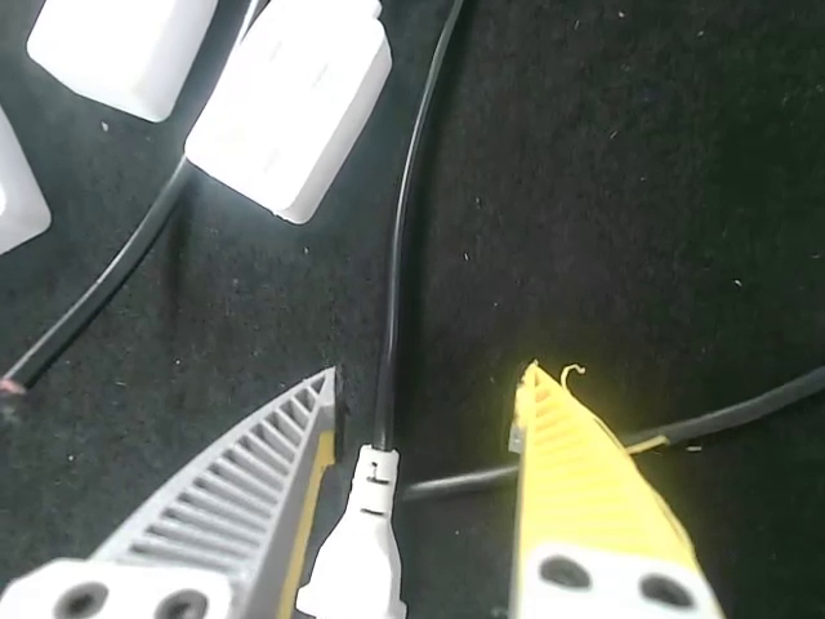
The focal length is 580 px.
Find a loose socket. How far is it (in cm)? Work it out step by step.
Pixel: (290, 111)
Endpoints: (232, 53), (363, 128)
Span in the image = √((363 − 232)² + (128 − 53)²) = 151 px
True span ≈ 3.3 cm
Depth = focal length × true span ÷ span in the image = 580 × 3.3 ÷ 151 = 12.7 cm
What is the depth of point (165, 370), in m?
0.150
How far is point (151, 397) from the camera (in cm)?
15.0
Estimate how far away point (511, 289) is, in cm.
14.6
